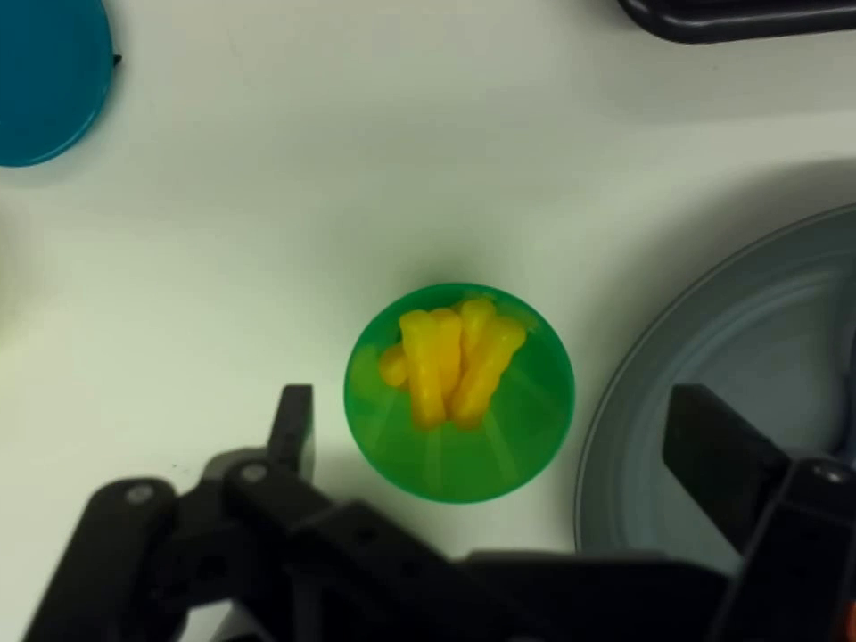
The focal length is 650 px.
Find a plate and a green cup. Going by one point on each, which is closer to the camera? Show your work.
Plate: at (8, 79), depth: about 28.9 cm
Green cup: at (465, 454), depth: about 24.0 cm
Compare the depths: 24.0 < 28.9
Answer: green cup
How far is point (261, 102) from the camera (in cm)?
28.6
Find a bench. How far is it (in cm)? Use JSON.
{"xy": [215, 267], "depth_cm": 30.1}
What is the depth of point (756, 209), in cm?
27.4
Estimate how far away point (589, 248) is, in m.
0.283
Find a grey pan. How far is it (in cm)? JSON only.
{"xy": [732, 347], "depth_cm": 27.7}
